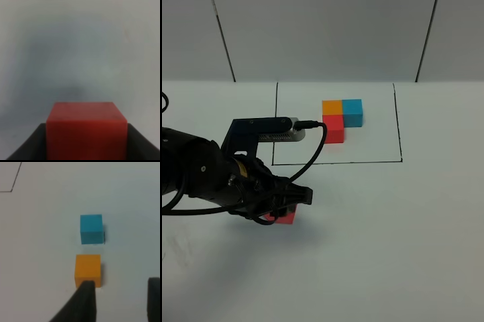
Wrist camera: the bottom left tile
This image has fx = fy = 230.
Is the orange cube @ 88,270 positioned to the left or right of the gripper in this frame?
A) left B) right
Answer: A)
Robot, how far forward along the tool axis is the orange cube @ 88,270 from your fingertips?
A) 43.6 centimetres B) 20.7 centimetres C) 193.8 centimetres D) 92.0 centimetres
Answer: B)
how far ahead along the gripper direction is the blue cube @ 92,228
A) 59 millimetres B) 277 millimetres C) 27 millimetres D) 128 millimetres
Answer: B)
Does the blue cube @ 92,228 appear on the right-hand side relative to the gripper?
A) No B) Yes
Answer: A)
